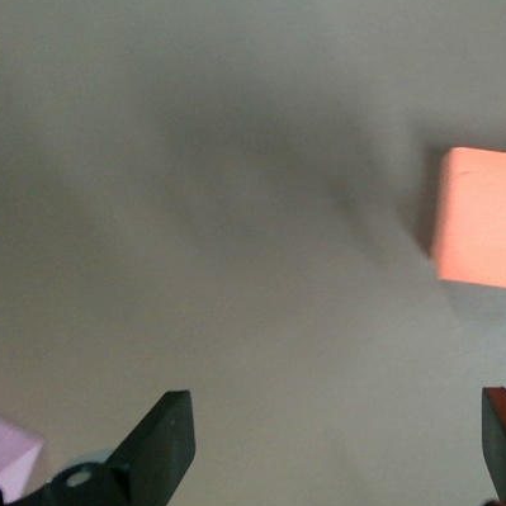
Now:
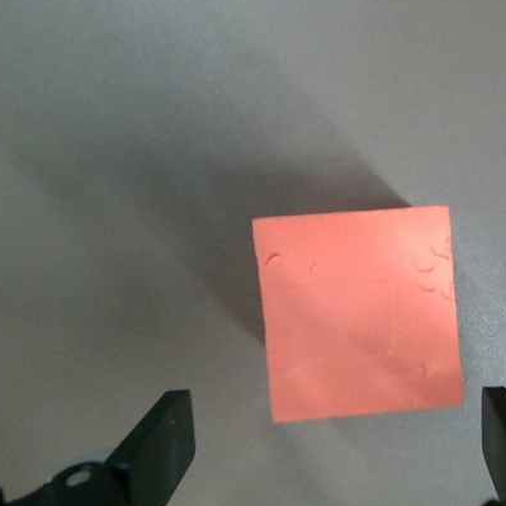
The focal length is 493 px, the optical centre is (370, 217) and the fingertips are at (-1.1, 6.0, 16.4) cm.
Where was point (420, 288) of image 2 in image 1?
out of view
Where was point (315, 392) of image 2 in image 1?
[471, 264]
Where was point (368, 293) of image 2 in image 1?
out of view
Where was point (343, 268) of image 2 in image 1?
out of view
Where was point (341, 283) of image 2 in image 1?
[503, 199]
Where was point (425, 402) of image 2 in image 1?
out of view
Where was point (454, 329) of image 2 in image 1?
out of view
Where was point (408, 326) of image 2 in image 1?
out of view
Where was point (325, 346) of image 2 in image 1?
[484, 237]
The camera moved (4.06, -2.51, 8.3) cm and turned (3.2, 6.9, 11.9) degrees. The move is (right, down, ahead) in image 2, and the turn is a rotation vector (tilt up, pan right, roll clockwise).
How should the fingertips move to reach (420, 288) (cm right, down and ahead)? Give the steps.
Match in image 1: out of view, so can't triangulate
Depth: about 14.9 cm
Right of the camera = (x - centre x) * depth / focal length = (420 - 370) * 14.9 / 493 = 1.5 cm
Down from the camera = (y - centre y) * depth / focal length = (288 - 217) * 14.9 / 493 = 2.1 cm
From the fingertips = (right, down, depth) - fingertips = (1.5, 2.1, 14.9) - (-1.1, 6.0, 16.4) = (2.6, -3.9, -1.5) cm
Between the fingers? no
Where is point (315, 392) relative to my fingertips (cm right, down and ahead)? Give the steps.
Match in image 1: (471, 264)
Lens distortion: small
Corrected for the turn = (471, 264) rotated by (-3.2, -6.9, -11.9) degrees = (421, 275)
Shift in y = 275 - 392 = -117 px
Pixels from centre = 275 - 217 = 58 px
Depth = (focal length * move down - pixels from centre * move ahead) / shift = (493 * (-2.51) - 58 * 8.3) / (-117) = (-1237.43 - 481.4) / (-117) = -1718.83 / (-117) = 14.7 cm
Right of the camera = (x - centre x) * depth / focal length = (315 - 370) * 14.7 / 493 = -1.6 cm
Down from the camera = (y - centre y) * depth / focal length = (392 - 217) * 14.7 / 493 = 5.2 cm
From the fingertips = (right, down, depth) - fingertips = (-1.6, 5.2, 14.7) - (-1.1, 6.0, 16.4) = (-0.5, -0.8, -1.7) cm
Between the fingers? yes
